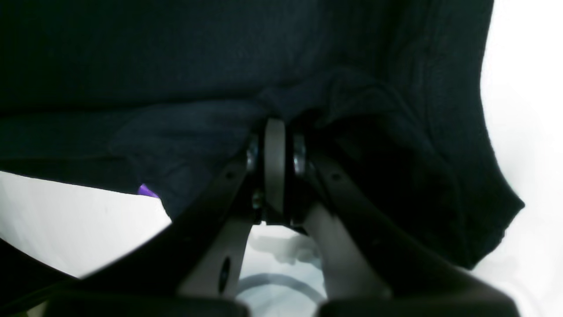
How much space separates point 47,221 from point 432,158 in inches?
16.29

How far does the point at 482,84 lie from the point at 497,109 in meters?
0.017

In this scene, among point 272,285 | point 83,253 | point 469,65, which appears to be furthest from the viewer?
point 83,253

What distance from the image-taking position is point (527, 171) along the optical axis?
13.0 centimetres

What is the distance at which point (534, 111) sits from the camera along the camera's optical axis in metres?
0.125

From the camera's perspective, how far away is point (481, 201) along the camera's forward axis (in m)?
0.124

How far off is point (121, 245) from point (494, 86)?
0.337 metres

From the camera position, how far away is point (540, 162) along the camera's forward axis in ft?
0.419

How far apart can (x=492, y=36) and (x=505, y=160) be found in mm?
65

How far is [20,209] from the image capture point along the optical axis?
31.4 centimetres

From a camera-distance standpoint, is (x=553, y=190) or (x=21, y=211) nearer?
(x=553, y=190)

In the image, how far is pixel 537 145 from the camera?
5.00 inches

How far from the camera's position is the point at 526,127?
0.127 metres

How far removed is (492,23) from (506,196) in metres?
0.091

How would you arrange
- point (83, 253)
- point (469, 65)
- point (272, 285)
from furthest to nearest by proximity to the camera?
point (83, 253) > point (272, 285) > point (469, 65)

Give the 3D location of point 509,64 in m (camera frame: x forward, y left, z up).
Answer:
(0.125, -0.120, 0.050)

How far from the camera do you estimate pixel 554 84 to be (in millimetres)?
121

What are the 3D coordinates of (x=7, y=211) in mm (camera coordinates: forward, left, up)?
(327, 382, -74)

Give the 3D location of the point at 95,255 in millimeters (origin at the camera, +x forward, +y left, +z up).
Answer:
(271, 212, -109)

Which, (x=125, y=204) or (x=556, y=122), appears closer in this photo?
(x=556, y=122)

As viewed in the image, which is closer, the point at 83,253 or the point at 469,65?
the point at 469,65

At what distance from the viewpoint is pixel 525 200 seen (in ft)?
0.432

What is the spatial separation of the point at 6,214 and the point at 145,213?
0.269m
